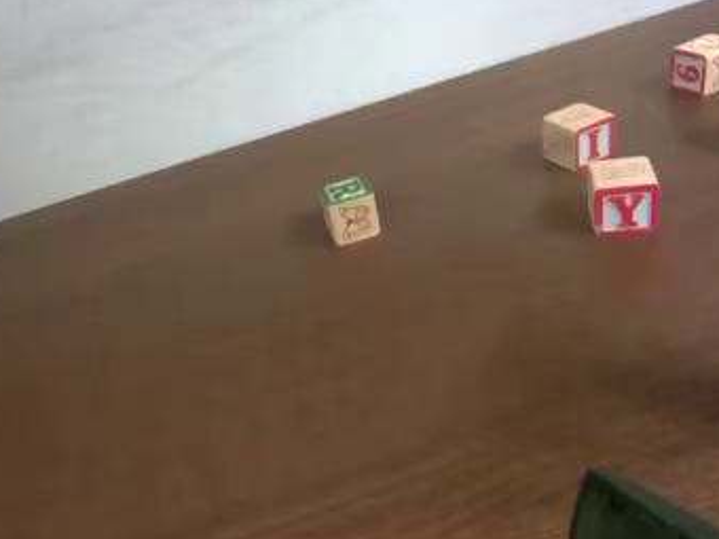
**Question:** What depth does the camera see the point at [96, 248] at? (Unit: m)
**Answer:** ~0.499 meters

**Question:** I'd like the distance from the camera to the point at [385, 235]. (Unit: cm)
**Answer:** ~44.2 centimeters

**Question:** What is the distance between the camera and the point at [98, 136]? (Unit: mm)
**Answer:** ~565 millimeters

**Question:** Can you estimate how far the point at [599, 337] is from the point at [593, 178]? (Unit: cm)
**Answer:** ~10.2 centimeters

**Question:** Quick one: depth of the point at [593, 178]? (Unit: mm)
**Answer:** ~400 millimeters

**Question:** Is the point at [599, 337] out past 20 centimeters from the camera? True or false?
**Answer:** true

